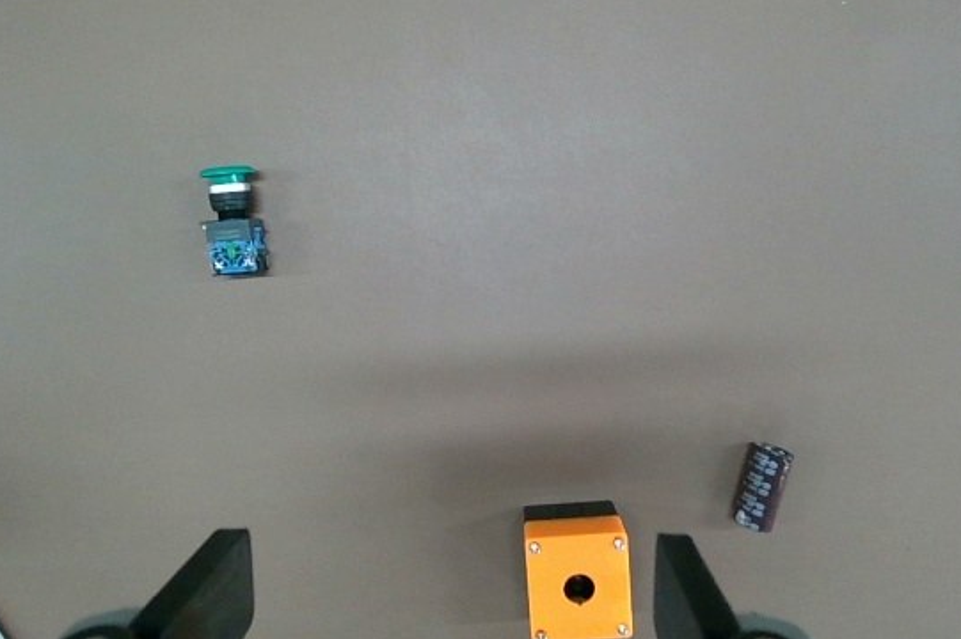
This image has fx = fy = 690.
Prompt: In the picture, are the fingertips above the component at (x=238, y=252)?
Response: no

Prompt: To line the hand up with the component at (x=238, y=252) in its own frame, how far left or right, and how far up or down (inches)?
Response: left by 7.0 inches; up by 2.2 inches

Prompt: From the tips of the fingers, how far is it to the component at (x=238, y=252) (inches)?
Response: 15.4 inches

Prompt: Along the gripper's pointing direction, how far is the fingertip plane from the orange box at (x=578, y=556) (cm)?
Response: 30.2 centimetres

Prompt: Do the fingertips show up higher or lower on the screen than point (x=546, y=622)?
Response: higher

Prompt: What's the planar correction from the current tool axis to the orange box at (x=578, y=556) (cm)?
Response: right by 6.5 centimetres; down by 15.6 centimetres

